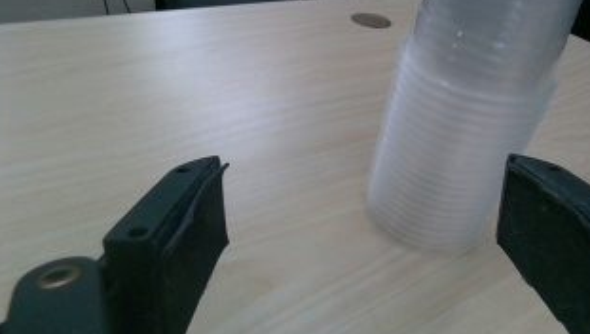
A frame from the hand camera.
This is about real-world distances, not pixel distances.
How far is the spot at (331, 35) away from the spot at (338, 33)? 13 mm
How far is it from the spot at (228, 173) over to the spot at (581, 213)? 204 mm
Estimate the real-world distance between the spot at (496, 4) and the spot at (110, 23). 374 mm
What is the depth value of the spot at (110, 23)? 408 mm
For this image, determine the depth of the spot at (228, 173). 255 mm
